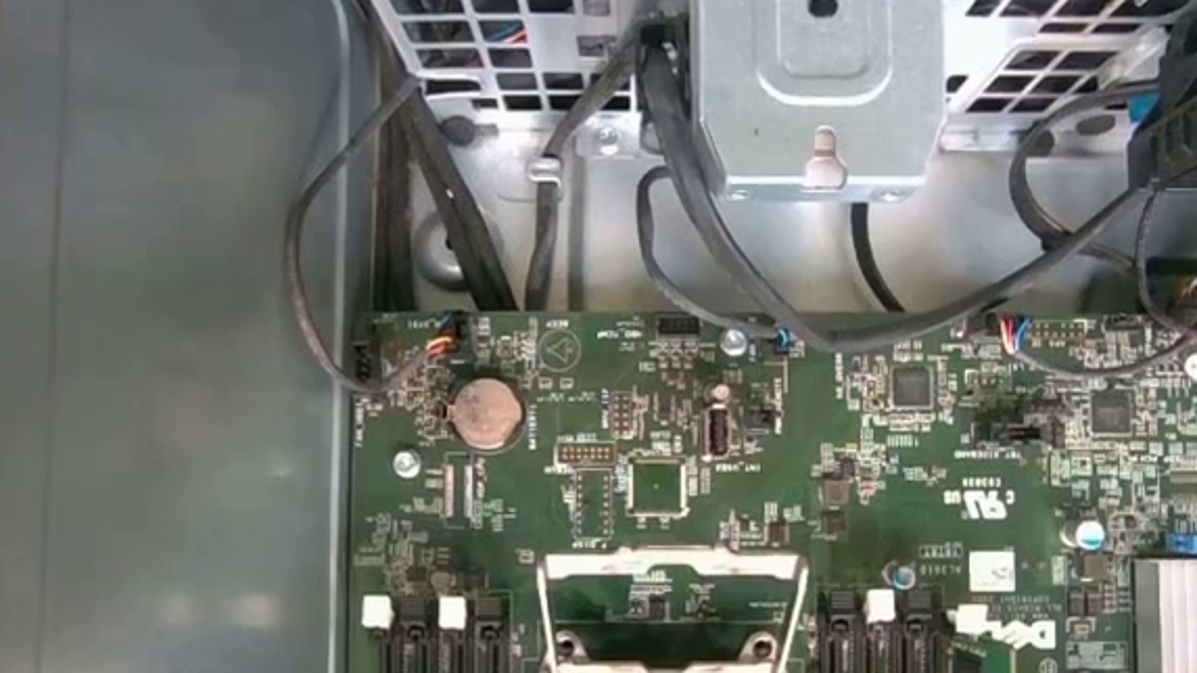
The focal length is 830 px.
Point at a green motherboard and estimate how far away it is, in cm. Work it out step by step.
Pixel: (945, 479)
Endpoints: (352, 584), (1137, 608)
Span in pixels = √((1137 − 352)² + (608 − 584)²) = 785 px
Actual span ≈ 22.6 cm
Depth = focal length × actual span ÷ span in pixels = 830 × 22.6 ÷ 785 = 23.9 cm
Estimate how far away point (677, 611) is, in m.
0.24
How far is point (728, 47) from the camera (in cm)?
16.2
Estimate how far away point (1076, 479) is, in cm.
23.8
